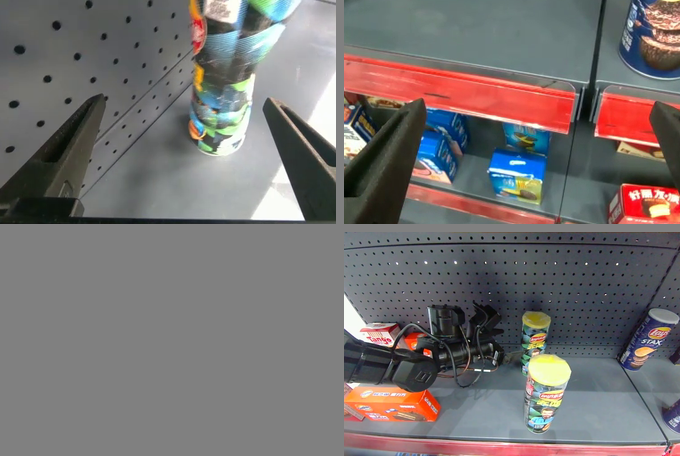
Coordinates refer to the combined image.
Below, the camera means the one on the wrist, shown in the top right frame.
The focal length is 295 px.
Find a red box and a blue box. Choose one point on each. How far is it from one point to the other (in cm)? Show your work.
Red box: at (655, 210), depth ≈ 48.1 cm
Blue box: at (516, 172), depth ≈ 50.8 cm
Difference in the image plane ≈ 23.4 cm
Depth difference = 50.8 - 48.1 = 2.7 cm
Total distance = √(difference in the image plane² + depth difference²) = √(23.4² + 2.7²) = 23.6 cm
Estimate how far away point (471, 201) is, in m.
0.62
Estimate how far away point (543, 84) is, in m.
0.26
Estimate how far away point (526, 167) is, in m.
0.51
